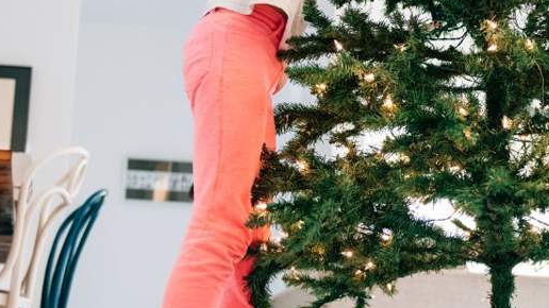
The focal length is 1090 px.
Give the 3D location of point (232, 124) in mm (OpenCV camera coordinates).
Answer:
(-70, -50, 1862)

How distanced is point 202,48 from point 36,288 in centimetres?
412

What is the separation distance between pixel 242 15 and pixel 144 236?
5049mm

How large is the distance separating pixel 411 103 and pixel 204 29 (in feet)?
1.61

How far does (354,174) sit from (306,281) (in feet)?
0.67

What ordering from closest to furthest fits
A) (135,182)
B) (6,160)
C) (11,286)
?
(6,160) < (11,286) < (135,182)

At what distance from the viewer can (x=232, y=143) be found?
1858mm

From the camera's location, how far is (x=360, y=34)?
5.86 ft

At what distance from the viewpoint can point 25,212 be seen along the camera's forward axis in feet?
9.60

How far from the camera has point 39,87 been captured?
575cm

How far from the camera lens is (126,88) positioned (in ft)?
23.2

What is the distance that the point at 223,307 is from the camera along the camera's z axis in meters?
1.98

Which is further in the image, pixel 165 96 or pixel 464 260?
pixel 165 96

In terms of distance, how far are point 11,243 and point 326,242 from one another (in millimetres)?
1882

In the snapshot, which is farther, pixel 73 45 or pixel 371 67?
pixel 73 45

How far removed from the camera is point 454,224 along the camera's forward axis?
1734 mm

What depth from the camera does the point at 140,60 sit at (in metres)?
7.17

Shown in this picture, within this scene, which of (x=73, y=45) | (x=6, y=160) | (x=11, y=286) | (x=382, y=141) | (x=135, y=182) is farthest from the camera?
(x=135, y=182)

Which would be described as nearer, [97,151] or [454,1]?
[454,1]

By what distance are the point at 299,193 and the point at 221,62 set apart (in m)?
0.28

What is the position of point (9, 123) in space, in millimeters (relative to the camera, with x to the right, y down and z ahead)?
(-1335, -158, 5667)

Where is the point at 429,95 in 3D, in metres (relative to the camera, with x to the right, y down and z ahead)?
(0.23, -0.09, 1.63)

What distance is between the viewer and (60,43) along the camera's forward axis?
5.81m
